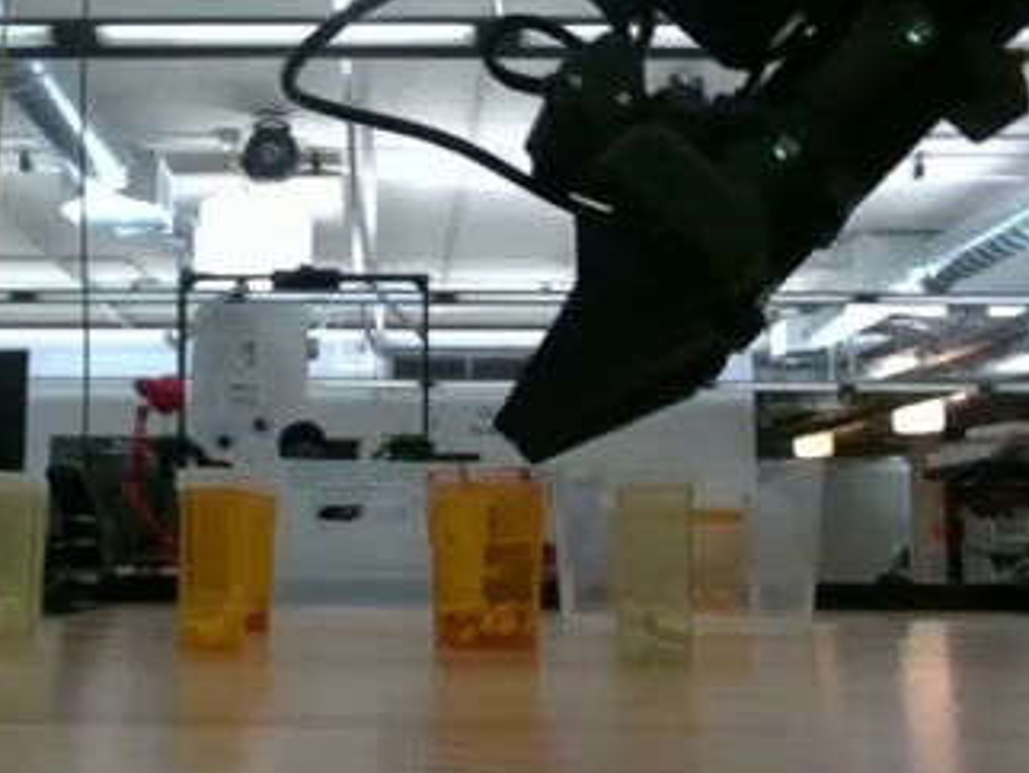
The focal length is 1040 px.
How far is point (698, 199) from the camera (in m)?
0.30
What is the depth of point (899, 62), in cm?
35.5
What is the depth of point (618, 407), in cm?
42.5
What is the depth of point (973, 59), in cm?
36.0
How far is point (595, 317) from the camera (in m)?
0.35
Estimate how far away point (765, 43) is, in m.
0.38
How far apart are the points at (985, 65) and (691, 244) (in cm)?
15.5
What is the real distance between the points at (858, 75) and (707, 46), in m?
0.06
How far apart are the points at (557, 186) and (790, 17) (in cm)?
10.4
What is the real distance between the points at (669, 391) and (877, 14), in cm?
15.2
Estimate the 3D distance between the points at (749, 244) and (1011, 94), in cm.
14.7
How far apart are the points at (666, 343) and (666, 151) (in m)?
0.06
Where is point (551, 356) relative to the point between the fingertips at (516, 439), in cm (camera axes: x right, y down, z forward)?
0.6, -2.8, -4.3
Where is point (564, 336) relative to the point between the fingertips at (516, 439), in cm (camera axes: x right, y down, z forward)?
1.0, -3.4, -4.5
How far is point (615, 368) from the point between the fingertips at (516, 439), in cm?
6.3
